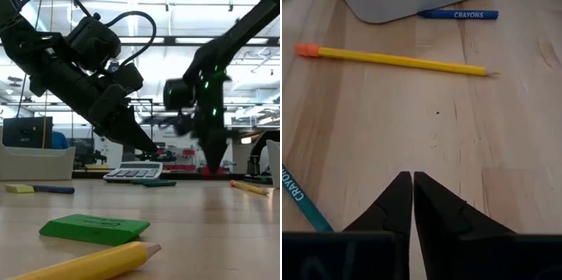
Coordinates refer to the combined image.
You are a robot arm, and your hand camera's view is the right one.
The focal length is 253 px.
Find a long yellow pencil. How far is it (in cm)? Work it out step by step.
Location: (396, 60)
Endpoints: (295, 49), (486, 70)
Size in pixels = sqrt((486 - 295)^2 + (70 - 49)^2) = 192 px
True size: about 17.8 cm
Depth = focal length * true size / size in pixels = 253 * 17.8 / 192 = 23.5 cm
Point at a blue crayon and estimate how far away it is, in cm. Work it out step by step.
Location: (458, 14)
Endpoints: (417, 13), (497, 15)
Size in pixels = sqrt((497 - 417)^2 + (15 - 13)^2) = 80 px
True size: about 8.7 cm
Depth = focal length * true size / size in pixels = 253 * 8.7 / 80 = 27.5 cm
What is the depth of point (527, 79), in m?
0.228
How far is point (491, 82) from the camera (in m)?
0.225
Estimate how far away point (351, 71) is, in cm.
22.9
